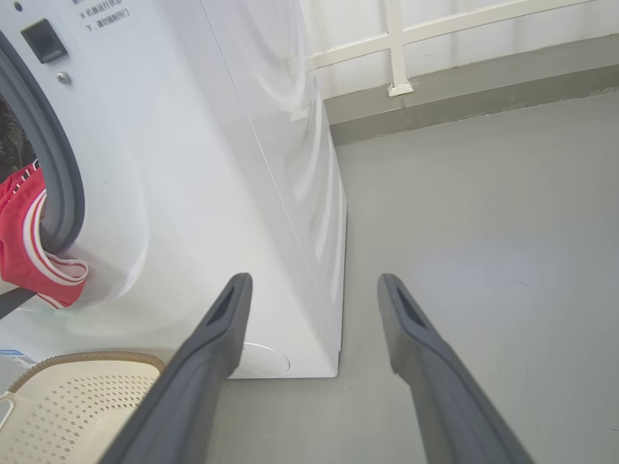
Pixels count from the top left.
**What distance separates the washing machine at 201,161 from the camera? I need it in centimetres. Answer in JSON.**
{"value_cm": 21.5}

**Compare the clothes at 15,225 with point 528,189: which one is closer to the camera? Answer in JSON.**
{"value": "clothes at 15,225"}

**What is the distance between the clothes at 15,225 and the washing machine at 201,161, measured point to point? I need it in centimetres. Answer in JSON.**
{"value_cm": 23.7}

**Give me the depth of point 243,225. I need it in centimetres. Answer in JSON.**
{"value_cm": 25.1}

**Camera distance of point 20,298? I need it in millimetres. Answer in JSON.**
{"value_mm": 309}

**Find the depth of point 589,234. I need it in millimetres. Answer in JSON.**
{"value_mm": 498}

